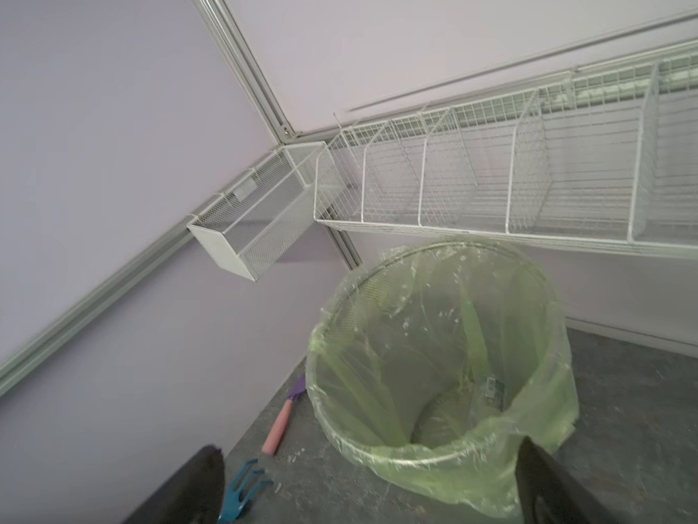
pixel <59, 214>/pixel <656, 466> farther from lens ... Pixel <59, 214>.
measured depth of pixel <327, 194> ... 69.4 cm.
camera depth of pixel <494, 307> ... 43.6 cm.
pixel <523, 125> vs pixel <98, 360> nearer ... Pixel <523, 125>.
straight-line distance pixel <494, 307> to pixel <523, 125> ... 22.4 cm.
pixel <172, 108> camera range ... 65.0 cm.
